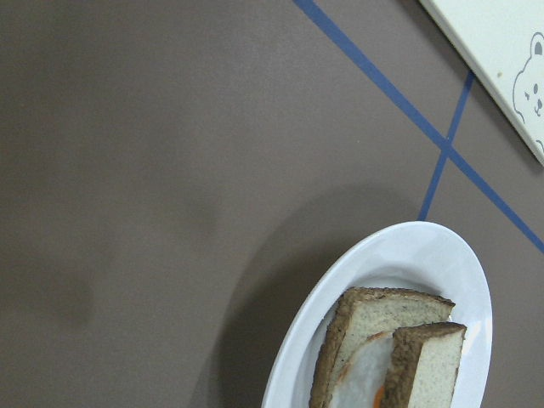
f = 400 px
Which has the larger depth value, the spot at <460, 294> or the spot at <36, 368>? Reply in plain English.
That's the spot at <460, 294>.
depth of the spot at <9, 378>
Reply in plain English.
Roughly 6 in from the viewpoint.
I need to know which of the spot at <479, 138> and the spot at <229, 288> is farther from the camera. Reply in plain English.
The spot at <479, 138>.
How much distance separates the camera from the spot at <243, 360>? Reply in plain English.
It's 9 in away.
Along the viewing direction, how far away is the spot at <183, 261>? Reply in plain English.
The spot at <183, 261> sits about 8 in away.
